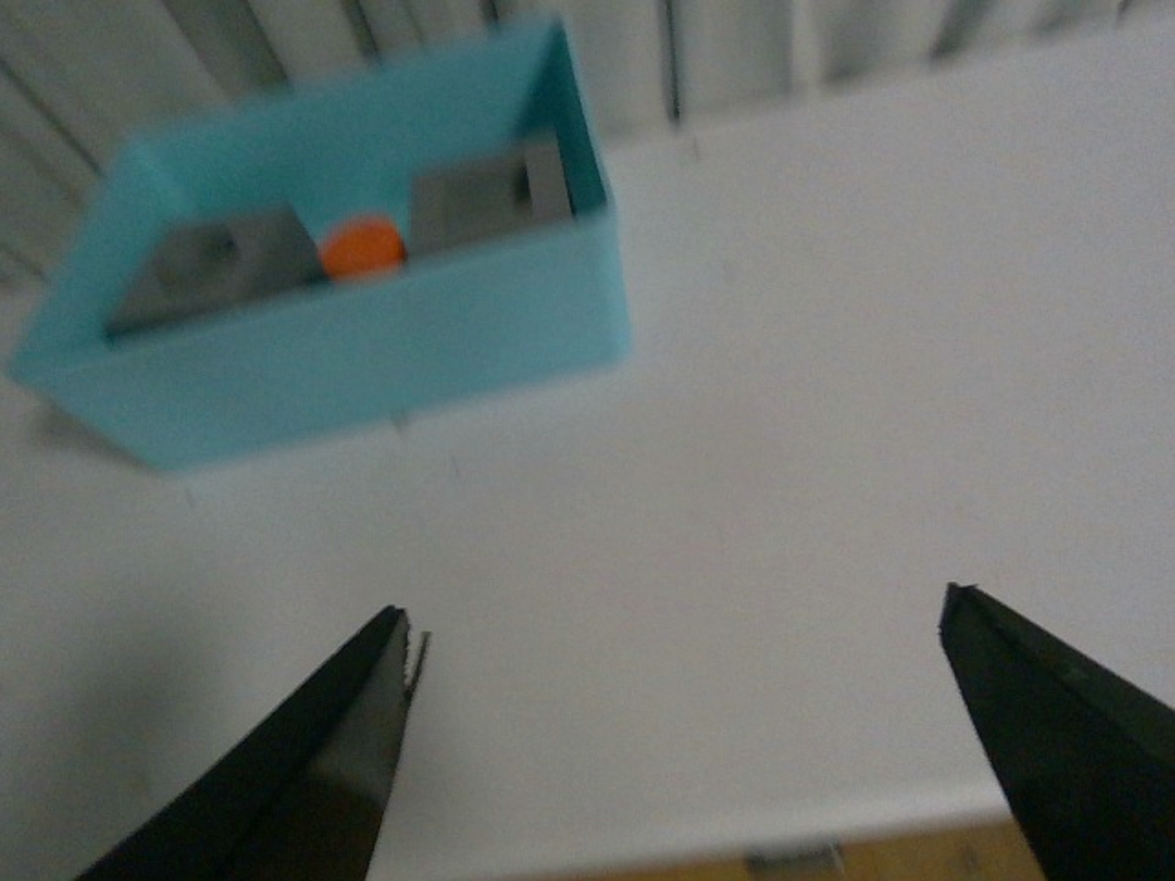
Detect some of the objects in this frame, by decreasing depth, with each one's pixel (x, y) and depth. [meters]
1. white curtain: [76, 76]; 0.483 m
2. gray block: [201, 268]; 0.427 m
3. orange round object: [358, 246]; 0.414 m
4. gray block: [520, 188]; 0.414 m

